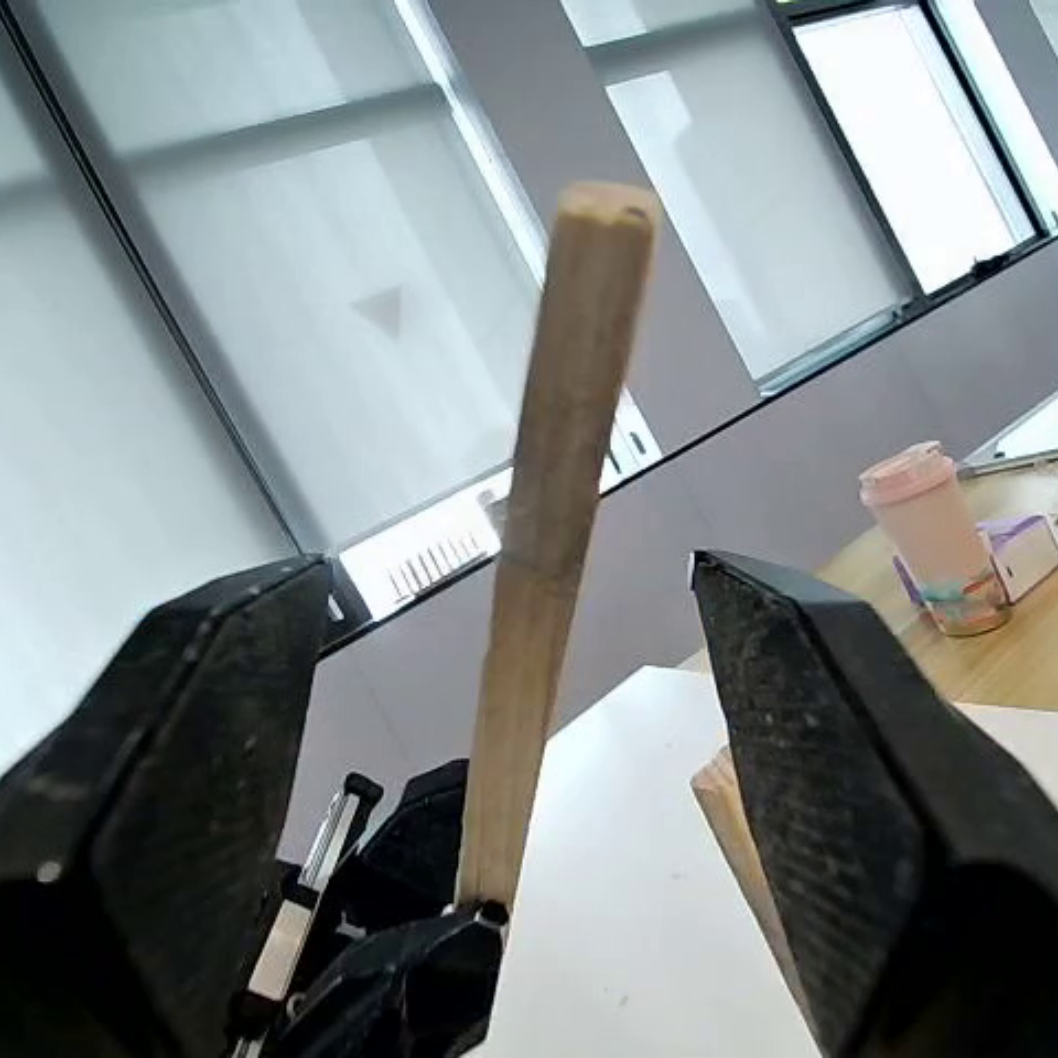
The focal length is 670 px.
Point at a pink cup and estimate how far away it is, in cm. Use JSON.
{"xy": [911, 494], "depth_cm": 65.9}
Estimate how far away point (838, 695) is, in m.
0.062
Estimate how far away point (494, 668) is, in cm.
10.4
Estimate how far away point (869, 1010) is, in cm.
6.2
